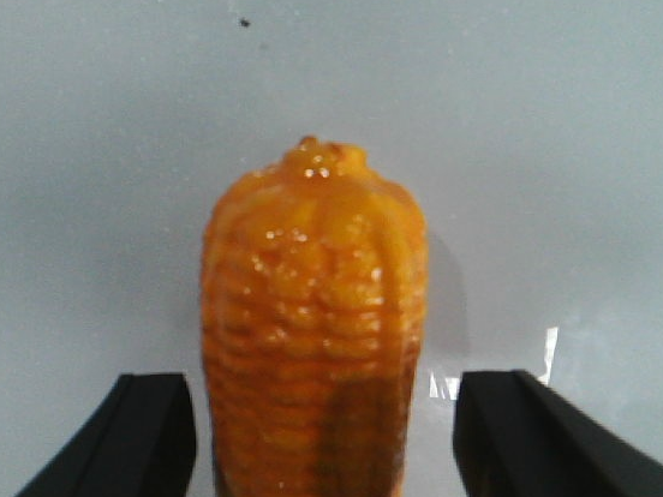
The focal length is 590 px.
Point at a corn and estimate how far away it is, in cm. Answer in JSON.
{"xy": [315, 275], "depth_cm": 9.3}
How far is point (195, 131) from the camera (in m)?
0.134
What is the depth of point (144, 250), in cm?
14.2
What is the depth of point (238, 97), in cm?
13.1
